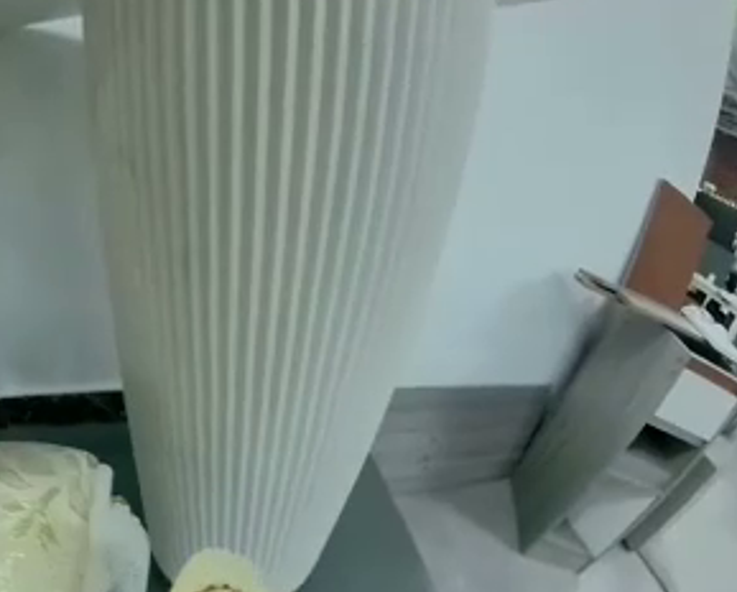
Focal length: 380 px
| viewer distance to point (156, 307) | 225 millimetres |
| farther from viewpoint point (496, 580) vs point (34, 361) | Point (496, 580) |
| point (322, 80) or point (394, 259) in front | Point (322, 80) |
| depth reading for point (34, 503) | 117 millimetres |
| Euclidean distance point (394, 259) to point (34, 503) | 244 millimetres |
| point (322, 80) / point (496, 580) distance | 1202 millimetres |
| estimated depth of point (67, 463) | 154 millimetres |
